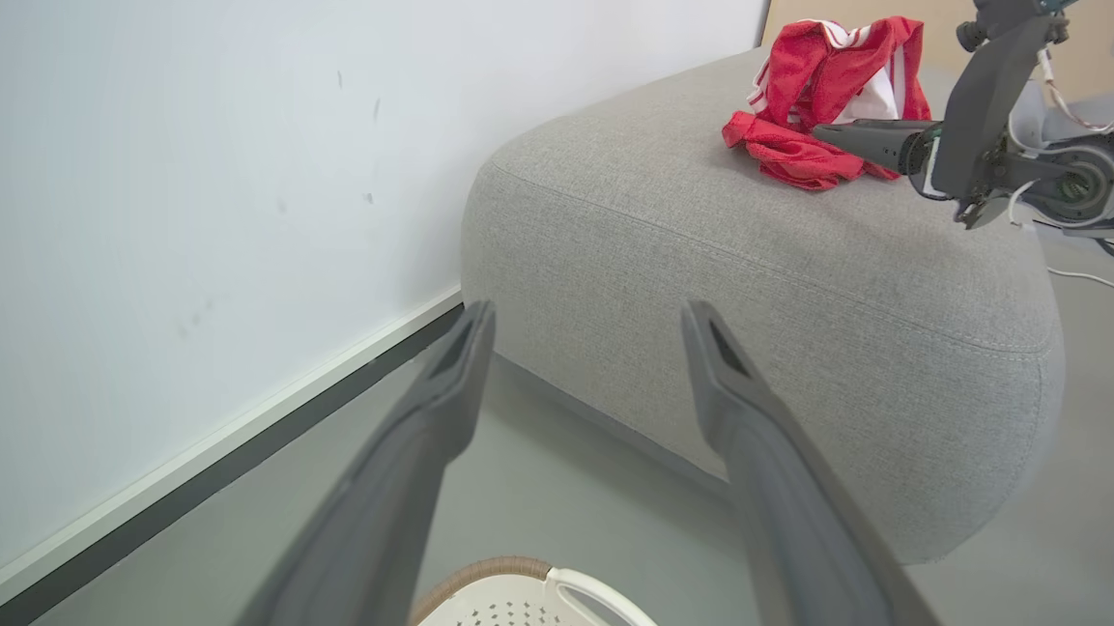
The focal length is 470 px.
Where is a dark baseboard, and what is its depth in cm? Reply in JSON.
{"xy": [255, 442], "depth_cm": 49.8}
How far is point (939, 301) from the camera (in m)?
0.32
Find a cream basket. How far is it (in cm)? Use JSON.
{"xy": [528, 596], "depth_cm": 33.8}
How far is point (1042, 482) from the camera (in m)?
0.57
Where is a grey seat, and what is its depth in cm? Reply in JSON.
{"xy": [740, 260], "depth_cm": 36.5}
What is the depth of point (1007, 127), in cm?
24.1
